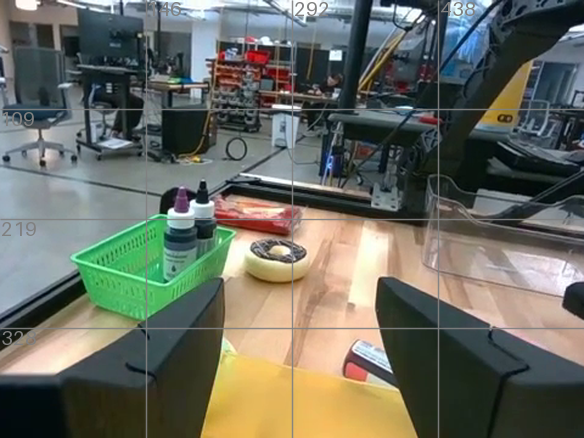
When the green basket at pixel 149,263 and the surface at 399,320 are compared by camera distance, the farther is the green basket at pixel 149,263.
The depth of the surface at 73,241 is 93 inches.
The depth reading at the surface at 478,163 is 41 inches.
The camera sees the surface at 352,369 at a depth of 13 inches.
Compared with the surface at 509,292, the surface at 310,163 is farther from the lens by 168 inches.
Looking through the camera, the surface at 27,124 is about 139 inches away.
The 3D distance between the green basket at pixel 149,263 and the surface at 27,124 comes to 155 inches.
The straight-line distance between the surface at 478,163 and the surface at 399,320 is 41 inches.
